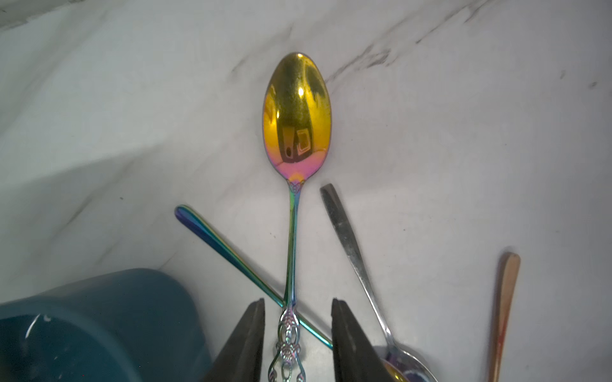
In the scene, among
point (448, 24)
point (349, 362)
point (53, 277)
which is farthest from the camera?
point (53, 277)

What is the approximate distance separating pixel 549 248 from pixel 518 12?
0.458ft

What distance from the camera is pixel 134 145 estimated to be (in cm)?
15.4

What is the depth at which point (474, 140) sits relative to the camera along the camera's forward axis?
0.452 feet

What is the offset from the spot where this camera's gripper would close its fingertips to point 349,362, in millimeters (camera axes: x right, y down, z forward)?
(16, 1, -26)

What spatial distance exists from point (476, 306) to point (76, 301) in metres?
0.24

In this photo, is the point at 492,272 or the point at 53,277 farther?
the point at 53,277

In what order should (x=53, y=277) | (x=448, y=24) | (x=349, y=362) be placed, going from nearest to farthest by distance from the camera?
(x=349, y=362)
(x=448, y=24)
(x=53, y=277)

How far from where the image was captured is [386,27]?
137 mm

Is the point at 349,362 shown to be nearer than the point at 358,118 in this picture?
Yes

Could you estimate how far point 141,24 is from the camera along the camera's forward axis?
148mm

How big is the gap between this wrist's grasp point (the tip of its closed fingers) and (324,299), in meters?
0.06

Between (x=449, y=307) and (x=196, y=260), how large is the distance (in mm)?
178

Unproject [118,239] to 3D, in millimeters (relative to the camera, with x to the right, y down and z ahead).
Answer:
(-132, 34, 158)

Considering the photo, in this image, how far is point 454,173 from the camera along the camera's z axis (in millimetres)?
140

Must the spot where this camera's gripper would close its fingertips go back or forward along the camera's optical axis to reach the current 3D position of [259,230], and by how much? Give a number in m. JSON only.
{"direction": "forward", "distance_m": 0.055}

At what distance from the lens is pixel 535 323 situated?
142mm

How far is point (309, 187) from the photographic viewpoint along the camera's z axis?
146 millimetres

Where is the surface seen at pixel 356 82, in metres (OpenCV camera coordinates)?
(0.039, -0.066, 0.140)

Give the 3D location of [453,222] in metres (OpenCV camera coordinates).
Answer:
(0.103, 0.020, 0.141)

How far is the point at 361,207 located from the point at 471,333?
11.0 cm

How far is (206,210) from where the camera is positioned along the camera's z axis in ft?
0.50

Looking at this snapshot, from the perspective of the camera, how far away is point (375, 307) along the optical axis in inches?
5.81

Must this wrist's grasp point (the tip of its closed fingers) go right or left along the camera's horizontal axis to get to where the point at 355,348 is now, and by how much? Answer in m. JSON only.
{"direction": "right", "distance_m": 0.018}

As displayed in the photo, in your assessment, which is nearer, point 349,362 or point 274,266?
point 349,362

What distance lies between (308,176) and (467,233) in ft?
0.36

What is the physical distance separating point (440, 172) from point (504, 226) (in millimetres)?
53
